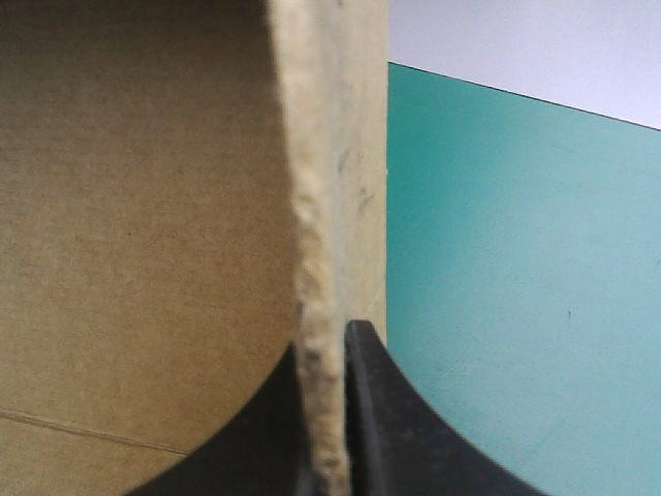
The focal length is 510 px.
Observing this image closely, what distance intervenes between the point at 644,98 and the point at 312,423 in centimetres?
57.4

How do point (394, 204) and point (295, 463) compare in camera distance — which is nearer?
point (295, 463)

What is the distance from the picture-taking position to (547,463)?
381 mm

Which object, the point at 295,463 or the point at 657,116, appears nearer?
the point at 295,463

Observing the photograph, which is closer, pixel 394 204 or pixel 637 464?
pixel 637 464

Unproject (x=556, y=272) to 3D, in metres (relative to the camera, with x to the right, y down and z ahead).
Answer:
(0.200, 0.043, 0.454)

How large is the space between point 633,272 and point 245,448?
0.458 m

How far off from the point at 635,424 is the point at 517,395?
0.271ft

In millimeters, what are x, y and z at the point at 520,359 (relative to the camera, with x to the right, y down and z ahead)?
(157, 111, 423)

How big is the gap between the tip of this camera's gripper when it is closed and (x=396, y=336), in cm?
34.6

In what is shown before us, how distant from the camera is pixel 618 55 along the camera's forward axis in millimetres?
560

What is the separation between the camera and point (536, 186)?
0.503 metres

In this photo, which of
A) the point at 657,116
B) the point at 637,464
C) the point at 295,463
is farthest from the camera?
the point at 657,116

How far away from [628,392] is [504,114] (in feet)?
0.987

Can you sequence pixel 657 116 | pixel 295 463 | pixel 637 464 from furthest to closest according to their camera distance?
pixel 657 116
pixel 637 464
pixel 295 463

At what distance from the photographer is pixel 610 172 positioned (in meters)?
0.493

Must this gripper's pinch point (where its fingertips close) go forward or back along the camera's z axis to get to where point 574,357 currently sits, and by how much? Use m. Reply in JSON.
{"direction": "forward", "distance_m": 0.292}

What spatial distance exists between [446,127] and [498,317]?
0.226 meters

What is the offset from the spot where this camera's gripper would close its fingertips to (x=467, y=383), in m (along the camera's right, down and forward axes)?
(0.112, 0.099, 0.300)

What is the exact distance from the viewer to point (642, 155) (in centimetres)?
49.4

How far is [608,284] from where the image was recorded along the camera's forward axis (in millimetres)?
438

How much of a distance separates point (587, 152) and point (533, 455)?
0.960ft

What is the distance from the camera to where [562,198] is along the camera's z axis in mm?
490

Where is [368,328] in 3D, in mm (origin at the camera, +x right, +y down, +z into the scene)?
(9, 23, 115)

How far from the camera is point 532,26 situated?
0.611 meters

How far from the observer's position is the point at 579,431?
1.269ft

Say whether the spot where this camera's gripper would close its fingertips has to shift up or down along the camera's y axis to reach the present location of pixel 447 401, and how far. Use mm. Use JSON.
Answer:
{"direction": "down", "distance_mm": 113}
